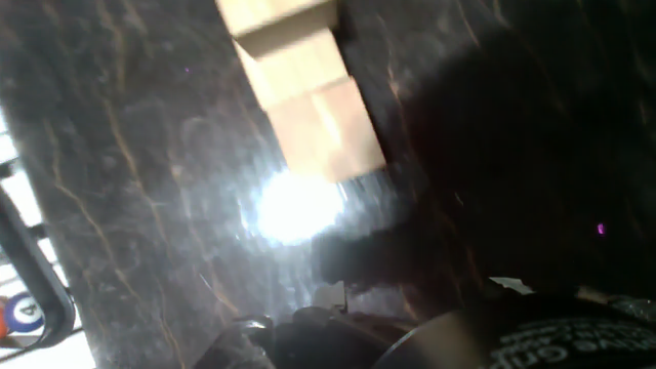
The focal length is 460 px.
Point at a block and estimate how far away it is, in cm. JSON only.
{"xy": [320, 121], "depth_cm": 24.2}
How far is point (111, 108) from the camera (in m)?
0.294
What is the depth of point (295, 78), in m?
0.242
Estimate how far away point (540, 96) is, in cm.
28.5
